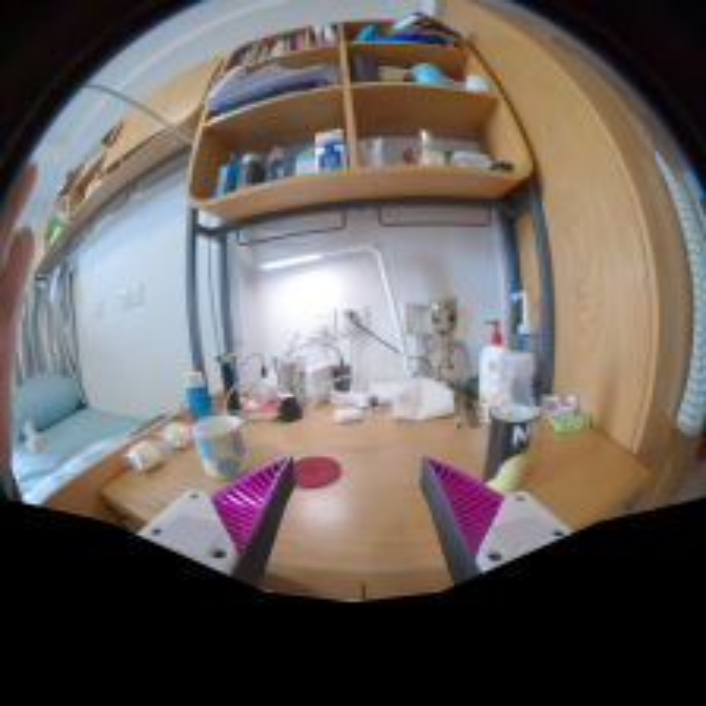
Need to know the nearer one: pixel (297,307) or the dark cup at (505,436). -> the dark cup at (505,436)
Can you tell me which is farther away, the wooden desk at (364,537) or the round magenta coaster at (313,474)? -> the round magenta coaster
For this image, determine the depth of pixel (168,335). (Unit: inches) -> roughly 33 in
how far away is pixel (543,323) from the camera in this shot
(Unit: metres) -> roughly 0.55 m
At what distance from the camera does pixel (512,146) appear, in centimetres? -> roughly 43 cm
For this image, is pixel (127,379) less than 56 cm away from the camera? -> no
